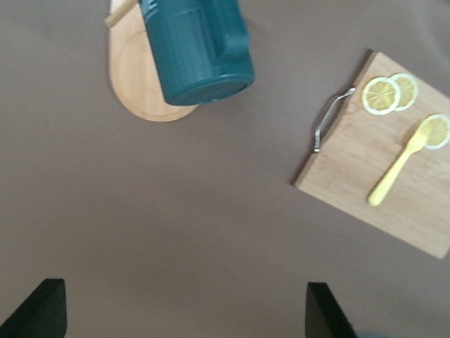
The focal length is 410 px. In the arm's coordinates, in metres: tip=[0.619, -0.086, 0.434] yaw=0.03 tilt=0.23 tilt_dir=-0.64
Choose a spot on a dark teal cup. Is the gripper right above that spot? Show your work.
Dark teal cup: at (196, 30)
Spot straight below the gripper: (149, 126)
Error right in the image ≈ 0.029 m
Error up in the image ≈ 0.116 m
Image right, in the arm's axes = (cos(yaw), sin(yaw)) = (cos(0.03), sin(0.03)) = (1.000, 0.030)
Image up, in the arm's axes = (-sin(yaw), cos(yaw)) = (-0.030, 1.000)
Move = error right * image right + error up * image up = 0.029 * (1.000, 0.030) + 0.116 * (-0.030, 1.000) = (0.026, 0.117) m
Goal = tip + move = (0.619, -0.086) + (0.026, 0.117) = (0.645, 0.031) m
Length of the move = sqrt(0.026^2 + 0.117^2) = 0.120 m
Lined up (within 0.02 m)? 0.120 >= 0.02, so no
